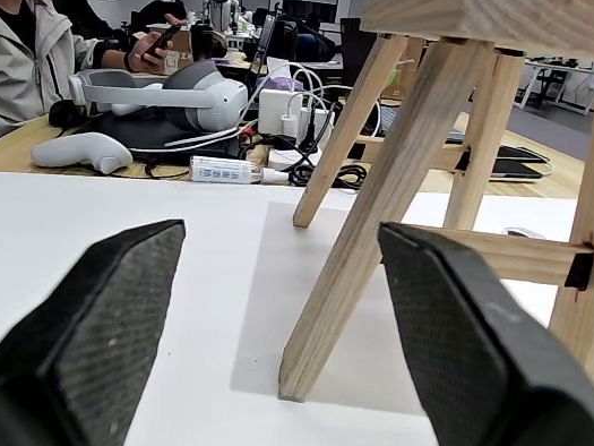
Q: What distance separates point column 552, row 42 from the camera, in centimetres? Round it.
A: ~12 centimetres
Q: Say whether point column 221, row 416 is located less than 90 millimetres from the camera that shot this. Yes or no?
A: no
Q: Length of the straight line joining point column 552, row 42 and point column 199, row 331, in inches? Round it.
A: ~9 inches
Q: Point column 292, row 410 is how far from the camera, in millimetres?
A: ~204 millimetres
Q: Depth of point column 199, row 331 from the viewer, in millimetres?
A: ~241 millimetres
